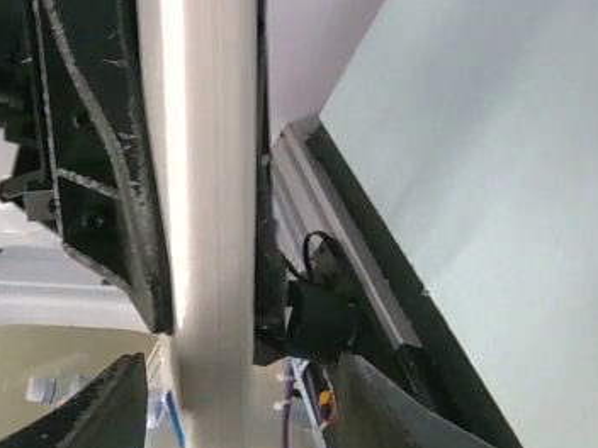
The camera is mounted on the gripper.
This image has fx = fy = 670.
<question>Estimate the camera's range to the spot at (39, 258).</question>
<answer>47.0 cm</answer>
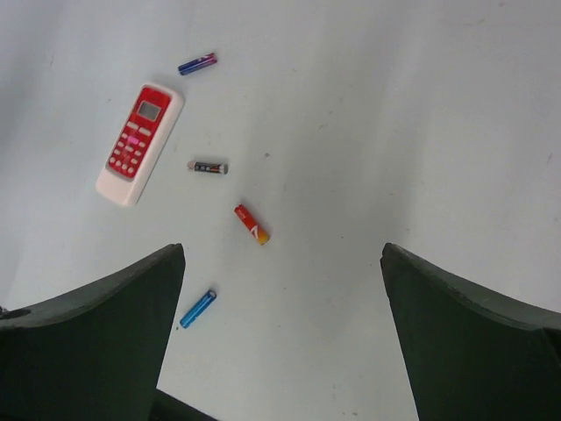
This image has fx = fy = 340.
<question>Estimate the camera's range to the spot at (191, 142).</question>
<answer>35.4 cm</answer>
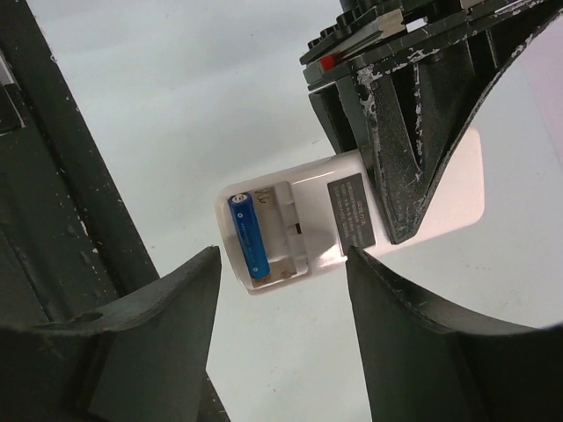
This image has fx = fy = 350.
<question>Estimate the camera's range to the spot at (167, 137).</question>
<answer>37.3 cm</answer>
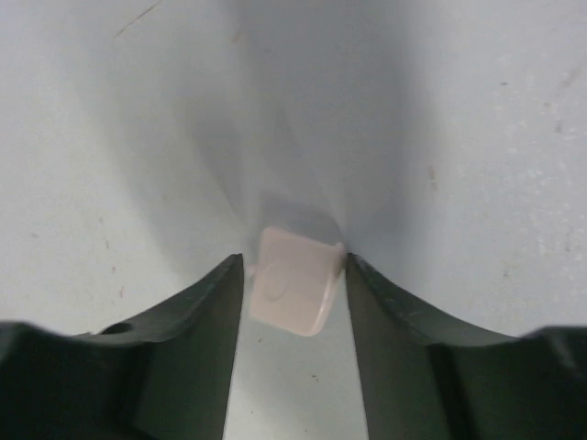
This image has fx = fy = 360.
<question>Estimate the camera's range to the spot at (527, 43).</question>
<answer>10.3 cm</answer>
